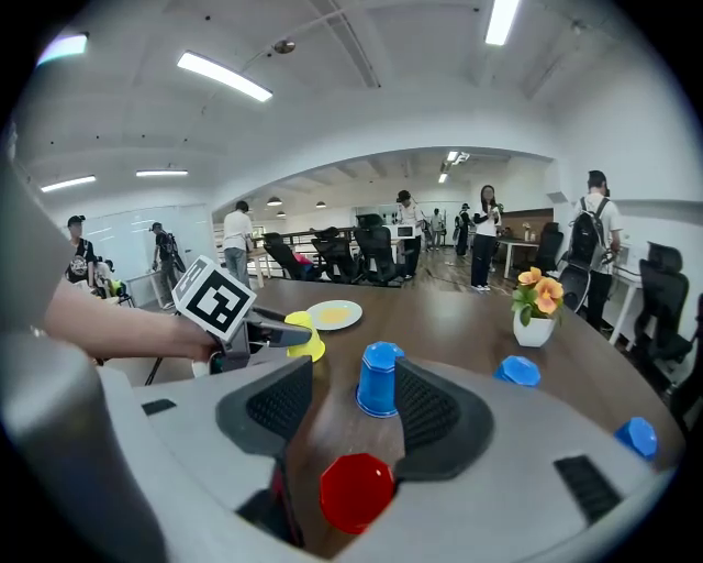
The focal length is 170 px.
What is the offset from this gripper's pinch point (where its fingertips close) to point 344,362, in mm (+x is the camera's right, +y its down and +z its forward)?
(-9, 95, 167)

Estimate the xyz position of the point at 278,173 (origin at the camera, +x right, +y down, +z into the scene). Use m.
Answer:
(-1.509, -2.121, 2.849)

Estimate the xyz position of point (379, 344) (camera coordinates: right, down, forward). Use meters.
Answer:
(0.033, 0.084, 0.199)

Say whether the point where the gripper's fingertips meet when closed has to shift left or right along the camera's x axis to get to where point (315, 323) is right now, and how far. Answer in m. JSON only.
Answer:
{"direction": "left", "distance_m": 0.084}

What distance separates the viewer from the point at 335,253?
6.410 feet

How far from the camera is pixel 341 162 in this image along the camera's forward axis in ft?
7.952

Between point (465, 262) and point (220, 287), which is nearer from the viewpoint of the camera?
point (220, 287)

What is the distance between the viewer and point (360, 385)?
0.626ft

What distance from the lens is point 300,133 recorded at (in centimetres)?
240.4

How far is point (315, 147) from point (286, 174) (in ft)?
2.609

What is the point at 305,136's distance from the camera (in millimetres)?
2402

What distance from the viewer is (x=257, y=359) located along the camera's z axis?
28.1 cm

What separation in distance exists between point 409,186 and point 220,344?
600.7 cm

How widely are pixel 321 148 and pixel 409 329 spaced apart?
3185 millimetres

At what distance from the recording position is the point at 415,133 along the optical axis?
1.827m

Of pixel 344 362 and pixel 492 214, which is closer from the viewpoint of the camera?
pixel 344 362

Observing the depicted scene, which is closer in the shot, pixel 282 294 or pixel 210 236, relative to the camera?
pixel 282 294

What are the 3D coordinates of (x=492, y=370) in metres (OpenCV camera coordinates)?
(0.229, 0.151, 0.203)

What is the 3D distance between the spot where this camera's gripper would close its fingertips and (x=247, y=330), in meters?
0.156

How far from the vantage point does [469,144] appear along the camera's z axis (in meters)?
1.595

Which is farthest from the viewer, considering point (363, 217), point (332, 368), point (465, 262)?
point (465, 262)

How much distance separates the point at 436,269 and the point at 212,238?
6.424 meters

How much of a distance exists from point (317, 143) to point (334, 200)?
8.509 ft

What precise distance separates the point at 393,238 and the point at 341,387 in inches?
105.66

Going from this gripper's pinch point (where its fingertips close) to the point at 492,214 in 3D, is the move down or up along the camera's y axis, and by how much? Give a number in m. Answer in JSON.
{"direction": "up", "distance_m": 0.937}

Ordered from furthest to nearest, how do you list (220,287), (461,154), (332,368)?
(461,154) > (332,368) > (220,287)

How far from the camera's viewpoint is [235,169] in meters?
3.199
